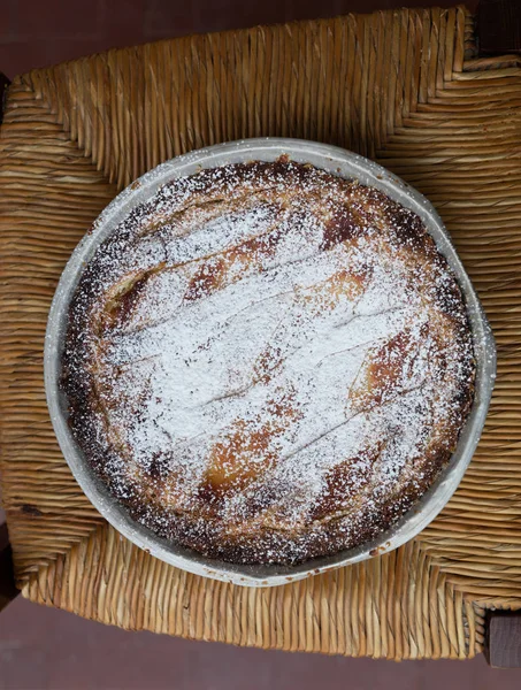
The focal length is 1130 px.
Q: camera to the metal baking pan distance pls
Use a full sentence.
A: The metal baking pan has a depth from the camera of 673 millimetres.
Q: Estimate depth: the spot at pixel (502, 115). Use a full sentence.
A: Judging by eye, the spot at pixel (502, 115) is 725 millimetres from the camera.
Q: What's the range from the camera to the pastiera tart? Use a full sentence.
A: The camera's distance to the pastiera tart comes out to 667 millimetres.
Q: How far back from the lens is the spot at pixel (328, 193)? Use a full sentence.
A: The distance between the lens and the spot at pixel (328, 193) is 664 millimetres.
